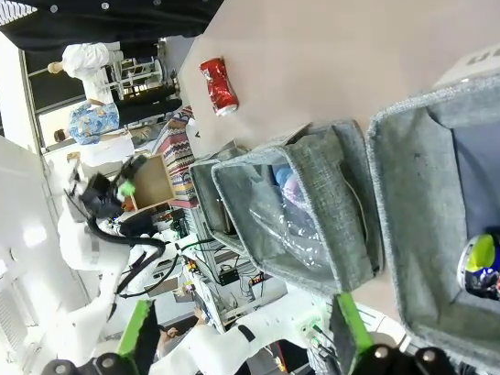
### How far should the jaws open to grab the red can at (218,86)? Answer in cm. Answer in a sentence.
A grasp on the red can at (218,86) requires a jaw opening of about 5.0 cm.

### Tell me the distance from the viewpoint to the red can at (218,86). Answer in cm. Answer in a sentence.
The camera sees the red can at (218,86) at a depth of 67.6 cm.

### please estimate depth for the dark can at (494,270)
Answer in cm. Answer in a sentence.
The dark can at (494,270) is at a depth of 21.5 cm.

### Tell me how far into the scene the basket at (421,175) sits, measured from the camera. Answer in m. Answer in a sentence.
The basket at (421,175) has a depth from the camera of 0.295 m.

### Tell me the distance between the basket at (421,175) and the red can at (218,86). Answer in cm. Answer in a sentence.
The distance of the basket at (421,175) from the red can at (218,86) is about 49.8 cm.

